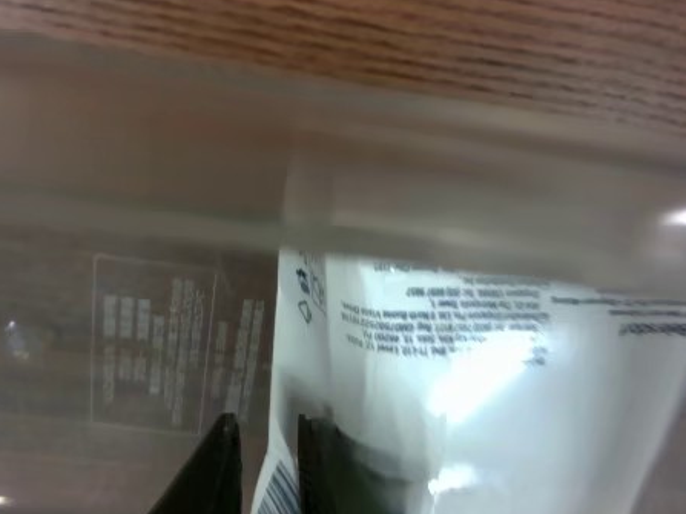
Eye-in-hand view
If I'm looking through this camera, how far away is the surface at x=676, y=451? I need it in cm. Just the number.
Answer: 16.9
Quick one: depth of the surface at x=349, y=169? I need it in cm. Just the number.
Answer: 12.0
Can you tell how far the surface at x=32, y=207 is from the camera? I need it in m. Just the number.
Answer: 0.108
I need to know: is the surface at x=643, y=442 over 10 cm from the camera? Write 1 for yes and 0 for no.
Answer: 1
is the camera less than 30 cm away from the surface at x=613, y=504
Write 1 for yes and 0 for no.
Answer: 1
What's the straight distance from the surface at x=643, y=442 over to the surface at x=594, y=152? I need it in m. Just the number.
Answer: 0.095
